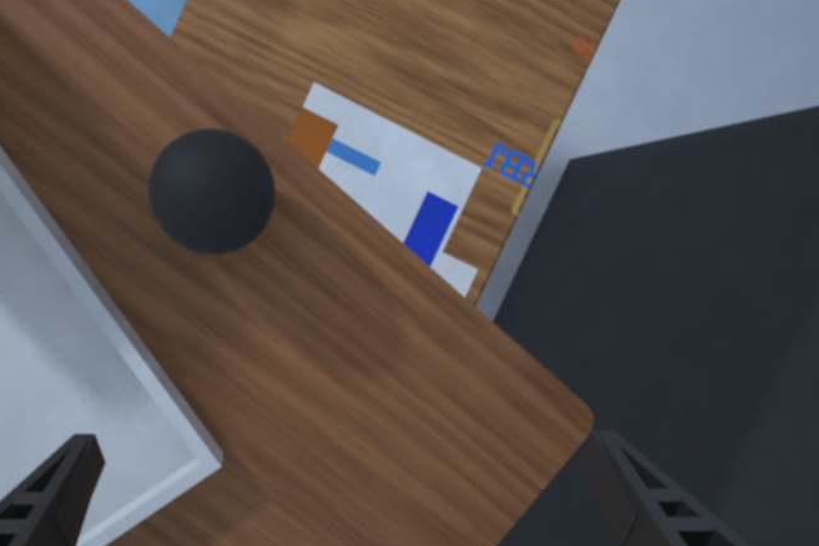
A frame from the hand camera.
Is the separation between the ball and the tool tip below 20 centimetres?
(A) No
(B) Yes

(B)

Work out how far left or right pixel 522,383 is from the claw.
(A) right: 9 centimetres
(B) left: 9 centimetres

(A)

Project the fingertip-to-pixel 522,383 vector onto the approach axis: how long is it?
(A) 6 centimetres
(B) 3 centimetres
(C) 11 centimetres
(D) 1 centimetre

(C)

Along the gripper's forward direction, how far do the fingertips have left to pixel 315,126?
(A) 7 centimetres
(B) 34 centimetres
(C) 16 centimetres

(C)

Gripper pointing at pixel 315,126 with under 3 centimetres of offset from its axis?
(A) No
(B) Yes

(B)

